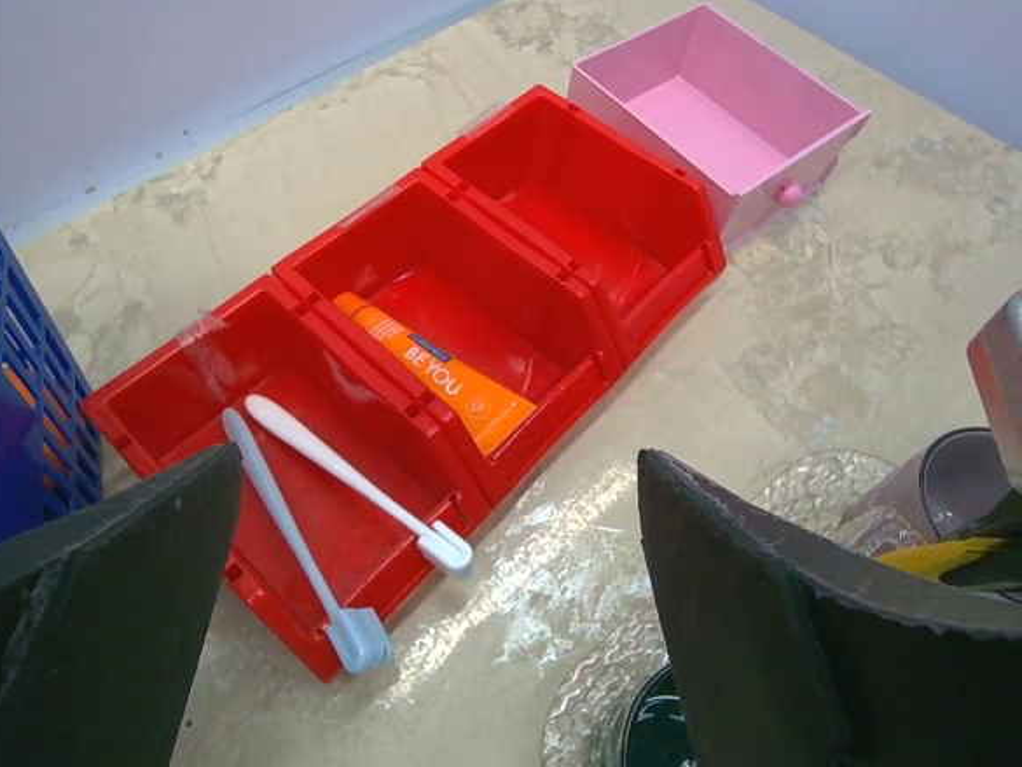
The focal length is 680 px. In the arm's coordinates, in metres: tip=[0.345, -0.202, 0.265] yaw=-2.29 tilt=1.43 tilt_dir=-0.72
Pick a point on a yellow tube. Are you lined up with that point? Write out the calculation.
Yellow tube: pixel (488, 407)
Going straight down, the gripper lands at: (447, 662)
Offset right in the picture ≈ 0.021 m
Offset up in the picture ≈ 0.126 m
Picture right, in the arm's axes = (cos(yaw), sin(yaw)) = (cos(-2.29), sin(-2.29)) = (-0.659, -0.752)
Picture up, in the arm's axes = (-sin(yaw), cos(yaw)) = (0.752, -0.659)
Move = offset right × picture right + offset up × picture up = 0.021 × (-0.659, -0.752) + 0.126 × (0.752, -0.659) = (0.081, -0.099) m
New position = tip + move = (0.345, -0.202) + (0.081, -0.099) = (0.426, -0.301) m
Distance to move = √(0.081² + (-0.099)²) = 0.128 m
Lined up (within 0.02 m)? 0.128 ≥ 0.02, so no
